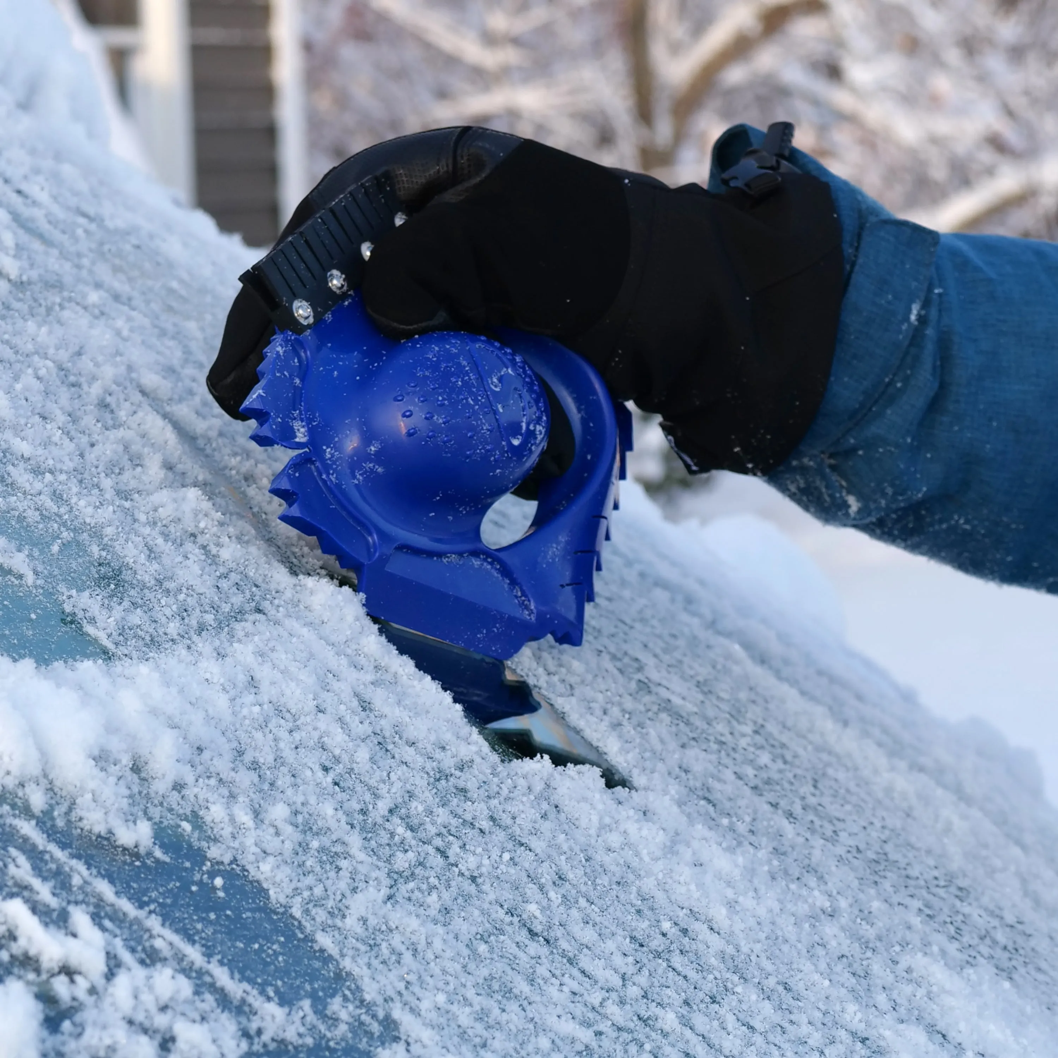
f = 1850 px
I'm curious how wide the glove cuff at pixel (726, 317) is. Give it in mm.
111 mm

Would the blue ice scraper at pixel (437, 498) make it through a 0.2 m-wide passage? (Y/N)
Y

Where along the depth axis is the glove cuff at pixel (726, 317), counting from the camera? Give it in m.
0.723 m

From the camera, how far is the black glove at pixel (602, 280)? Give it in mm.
705 mm

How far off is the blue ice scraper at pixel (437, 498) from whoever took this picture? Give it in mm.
665 mm

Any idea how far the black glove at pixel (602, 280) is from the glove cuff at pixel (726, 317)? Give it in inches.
2.1 in

